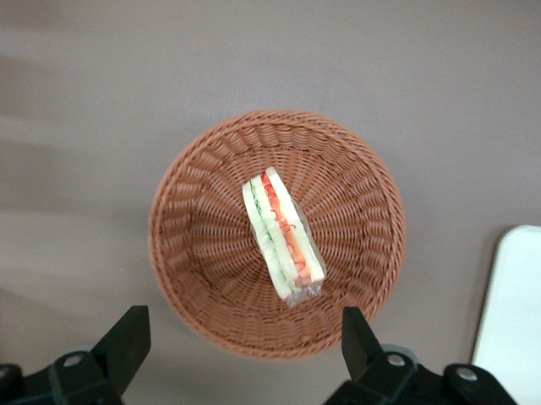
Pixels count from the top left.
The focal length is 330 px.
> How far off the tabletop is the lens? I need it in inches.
The lens's height over the tabletop is 16.5 inches.
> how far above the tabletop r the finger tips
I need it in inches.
The tool tip's height over the tabletop is 10.4 inches.
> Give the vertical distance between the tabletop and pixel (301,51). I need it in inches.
Measured up from the tabletop, pixel (301,51) is at 0.0 inches.
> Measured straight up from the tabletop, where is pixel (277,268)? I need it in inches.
Pixel (277,268) is 4.5 inches above the tabletop.
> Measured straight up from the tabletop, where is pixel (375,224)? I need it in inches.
Relative to the tabletop, the height of pixel (375,224) is 1.1 inches.
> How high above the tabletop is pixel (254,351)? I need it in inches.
Measured up from the tabletop, pixel (254,351) is at 2.1 inches.
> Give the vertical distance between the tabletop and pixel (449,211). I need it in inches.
Pixel (449,211) is 0.0 inches above the tabletop.
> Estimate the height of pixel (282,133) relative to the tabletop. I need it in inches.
Measured up from the tabletop, pixel (282,133) is at 1.4 inches.
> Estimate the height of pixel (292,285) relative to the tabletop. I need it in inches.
Measured up from the tabletop, pixel (292,285) is at 5.0 inches.
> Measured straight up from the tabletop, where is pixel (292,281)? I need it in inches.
Relative to the tabletop, the height of pixel (292,281) is 5.0 inches.
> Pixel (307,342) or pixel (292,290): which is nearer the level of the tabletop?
Of pixel (307,342) and pixel (292,290), pixel (307,342) is lower.
